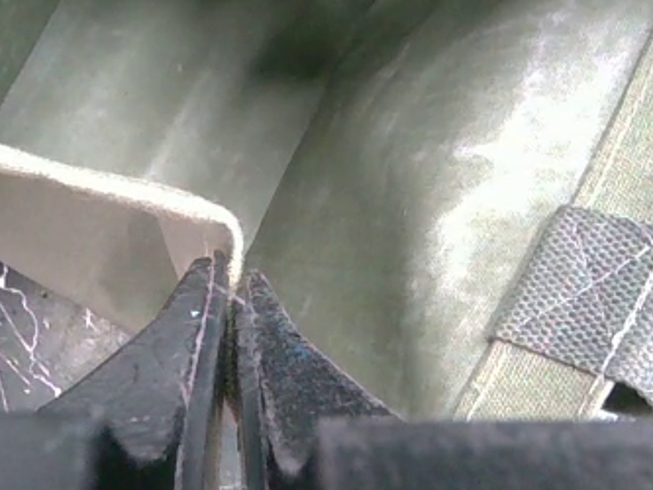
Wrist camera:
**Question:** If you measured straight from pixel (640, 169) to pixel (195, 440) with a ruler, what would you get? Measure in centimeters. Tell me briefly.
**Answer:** ~15.1 cm

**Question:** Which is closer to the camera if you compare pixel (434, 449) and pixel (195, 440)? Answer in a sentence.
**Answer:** Pixel (434, 449) is closer.

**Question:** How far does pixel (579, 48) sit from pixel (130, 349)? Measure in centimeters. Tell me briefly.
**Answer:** Looks like 15.9 cm.

